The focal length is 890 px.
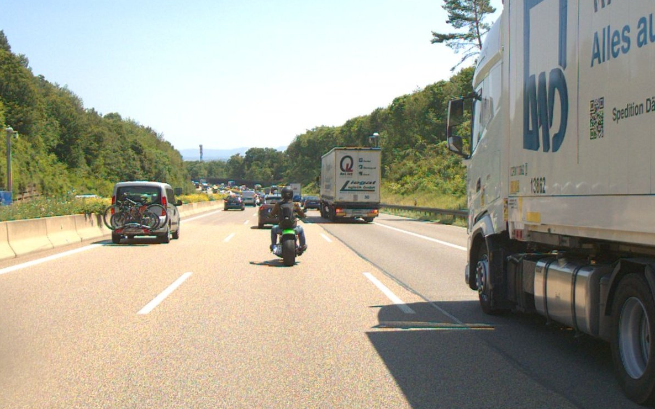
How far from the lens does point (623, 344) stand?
743cm

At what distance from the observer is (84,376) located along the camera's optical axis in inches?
285

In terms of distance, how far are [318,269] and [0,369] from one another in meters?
10.6

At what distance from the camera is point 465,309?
11931mm

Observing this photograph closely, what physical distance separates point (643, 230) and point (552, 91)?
2.34 m

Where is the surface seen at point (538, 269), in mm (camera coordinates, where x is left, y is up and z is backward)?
(-2327, -682, -9965)

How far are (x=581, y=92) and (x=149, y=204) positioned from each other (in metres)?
19.4

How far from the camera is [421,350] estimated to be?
859 centimetres

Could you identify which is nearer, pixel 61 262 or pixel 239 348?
pixel 239 348

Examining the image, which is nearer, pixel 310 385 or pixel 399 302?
pixel 310 385

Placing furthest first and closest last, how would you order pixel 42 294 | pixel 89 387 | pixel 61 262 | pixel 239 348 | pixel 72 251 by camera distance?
pixel 72 251 → pixel 61 262 → pixel 42 294 → pixel 239 348 → pixel 89 387

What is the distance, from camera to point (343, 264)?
19.2 meters

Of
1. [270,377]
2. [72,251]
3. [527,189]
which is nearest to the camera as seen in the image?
[270,377]

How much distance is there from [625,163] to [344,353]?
3.06 m

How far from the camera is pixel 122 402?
21.0 ft

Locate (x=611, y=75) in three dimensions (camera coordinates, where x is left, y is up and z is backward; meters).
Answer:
(-2.28, 0.99, -7.25)

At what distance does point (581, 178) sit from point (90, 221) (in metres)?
23.9

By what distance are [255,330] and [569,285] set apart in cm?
339

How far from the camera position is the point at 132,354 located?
823 cm

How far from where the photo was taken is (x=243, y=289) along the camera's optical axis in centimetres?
1396

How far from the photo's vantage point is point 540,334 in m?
9.76

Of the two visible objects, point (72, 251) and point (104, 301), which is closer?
point (104, 301)

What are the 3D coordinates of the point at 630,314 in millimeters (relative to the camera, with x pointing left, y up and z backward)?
(-2389, -831, -7138)
